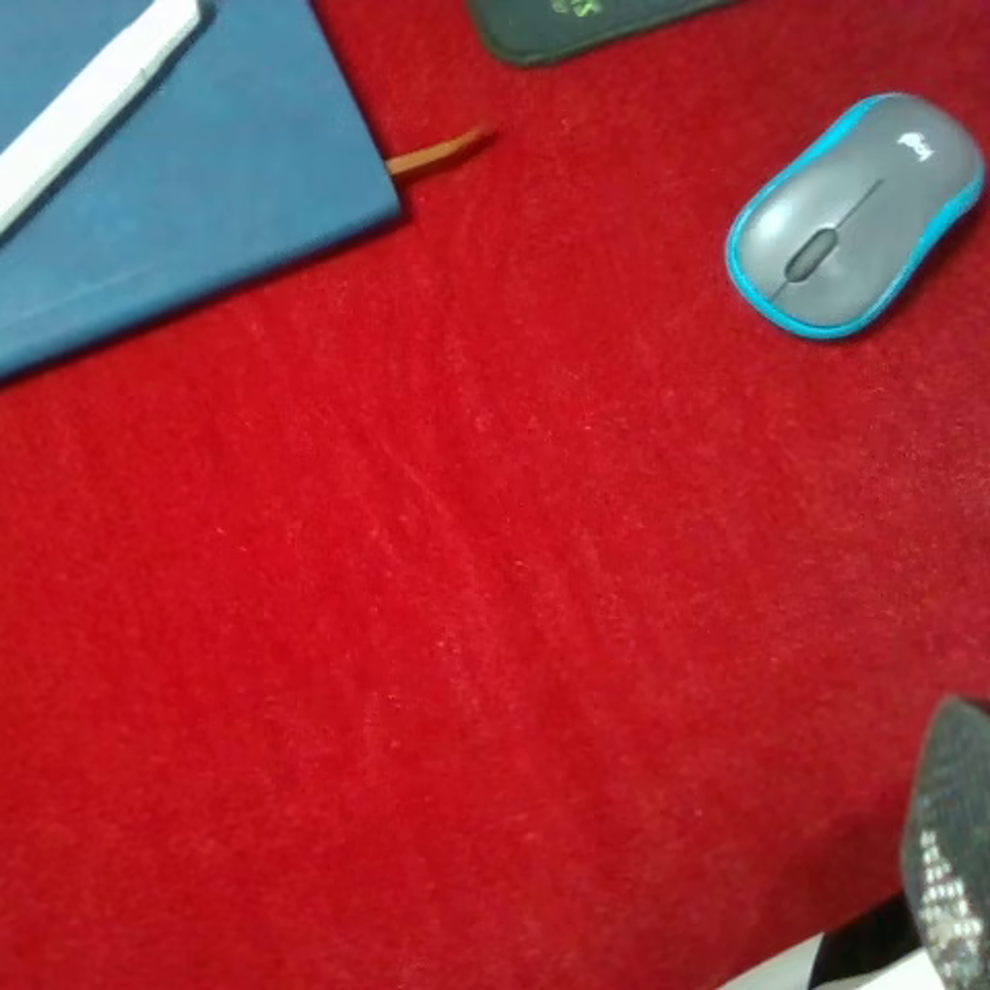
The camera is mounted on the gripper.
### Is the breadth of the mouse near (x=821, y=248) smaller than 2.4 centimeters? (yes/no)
No.

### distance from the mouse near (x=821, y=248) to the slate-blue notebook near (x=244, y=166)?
Somewhere around 20.2 centimeters.

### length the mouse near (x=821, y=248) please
Estimated 8.9 centimeters.

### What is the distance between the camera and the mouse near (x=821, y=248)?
Estimated at 42.7 centimeters.

